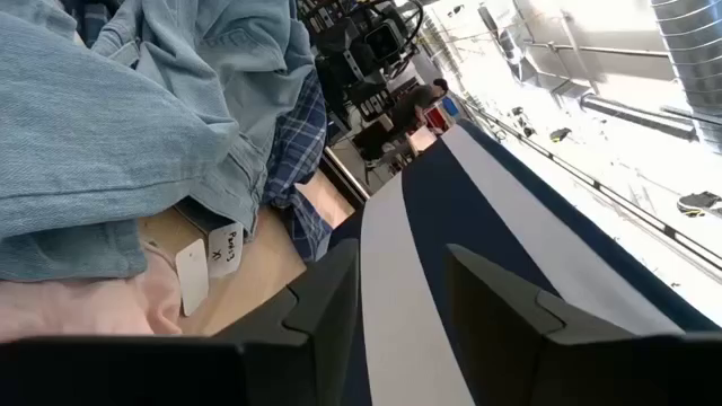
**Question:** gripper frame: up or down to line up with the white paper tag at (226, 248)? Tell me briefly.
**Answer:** It's down.

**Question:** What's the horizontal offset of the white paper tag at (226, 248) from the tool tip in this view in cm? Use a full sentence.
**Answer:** Measured left/right from the fingertips, the white paper tag at (226, 248) sits 12.9 cm to the left.

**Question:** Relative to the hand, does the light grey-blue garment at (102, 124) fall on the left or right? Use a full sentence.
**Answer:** To line up with the light grey-blue garment at (102, 124), the gripper must shift left.

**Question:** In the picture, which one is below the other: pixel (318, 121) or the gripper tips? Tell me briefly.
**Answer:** In the picture, the gripper tips are below pixel (318, 121).

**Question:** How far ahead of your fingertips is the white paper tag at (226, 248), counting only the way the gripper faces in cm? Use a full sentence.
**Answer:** The forward offset of the white paper tag at (226, 248) from the gripper's fingertips along the tool axis is 18.6 cm.

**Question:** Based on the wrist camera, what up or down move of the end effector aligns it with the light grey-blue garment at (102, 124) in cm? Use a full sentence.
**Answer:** Viewed through the wrist-mounted camera, the light grey-blue garment at (102, 124) is displaced vertically from the gripper's boresight by 2.9 cm up.

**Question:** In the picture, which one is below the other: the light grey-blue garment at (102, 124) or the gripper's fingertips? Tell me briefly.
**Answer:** The gripper's fingertips appear below the light grey-blue garment at (102, 124) in the picture.

